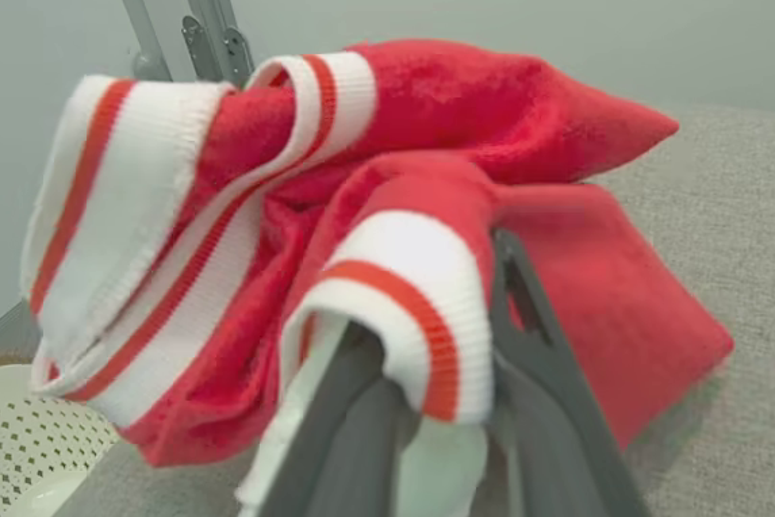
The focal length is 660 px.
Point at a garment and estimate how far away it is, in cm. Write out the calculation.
Pixel: (273, 213)
Opposite edges: (41, 331), (658, 258)
Span in the image = sqrt((658 - 41)^2 + (331 - 258)^2) = 621 px
True span: about 14.0 cm
Depth = focal length * true span / span in the image = 660 * 14.0 / 621 = 14.9 cm
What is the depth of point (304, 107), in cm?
12.8
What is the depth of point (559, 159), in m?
0.154
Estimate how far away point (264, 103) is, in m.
0.128
